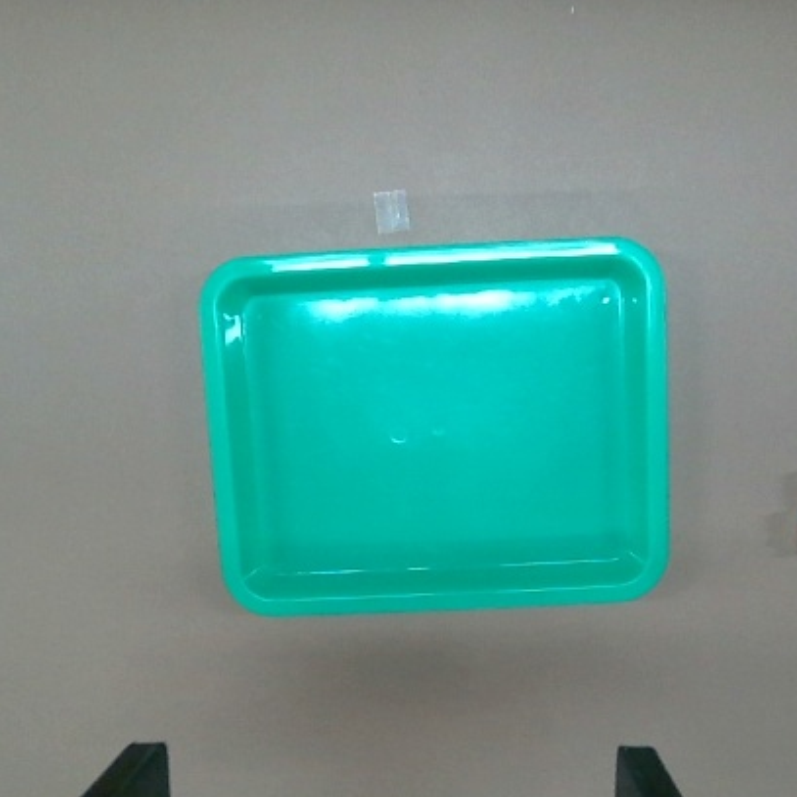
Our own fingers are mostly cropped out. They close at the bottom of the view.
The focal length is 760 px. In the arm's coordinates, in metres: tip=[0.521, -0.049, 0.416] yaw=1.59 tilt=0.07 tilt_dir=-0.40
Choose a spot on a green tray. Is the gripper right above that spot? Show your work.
Green tray: at (437, 431)
Spot straight below the gripper: (446, 472)
Error right in the picture ≈ -0.006 m
Error up in the picture ≈ 0.031 m
Picture right, in the arm's axes = (cos(yaw), sin(yaw)) = (cos(1.59), sin(1.59)) = (-0.019, 1.000)
Picture up, in the arm's axes = (-sin(yaw), cos(yaw)) = (-1.000, -0.019)
Move = error right × picture right + error up × picture up = -0.006 × (-0.019, 1.000) + 0.031 × (-1.000, -0.019) = (-0.031, -0.007) m
New position = tip + move = (0.521, -0.049) + (-0.031, -0.007) = (0.490, -0.056) m
Distance to move = √((-0.031)² + (-0.007)²) = 0.032 m
Lined up (within 0.02 m)? 0.032 ≥ 0.02, so no
